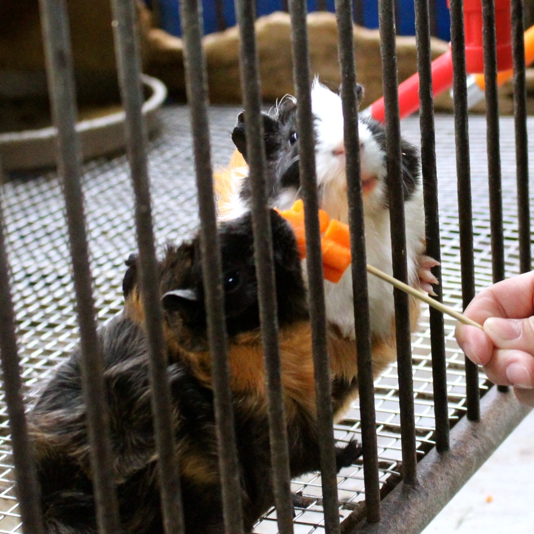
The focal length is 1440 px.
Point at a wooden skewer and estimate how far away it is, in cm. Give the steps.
Position in the image: (422, 297)
Opposite edges: (367, 267), (483, 329)
Span in pixels = sqrt((483 - 367)**2 + (329 - 267)**2) = 132 px
True span ~ 6.3 cm
Depth = focal length * true span / span in pixels = 1440 * 6.3 / 132 = 68.7 cm
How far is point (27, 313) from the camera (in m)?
1.05
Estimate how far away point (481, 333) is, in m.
0.71
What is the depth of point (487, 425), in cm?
81.3
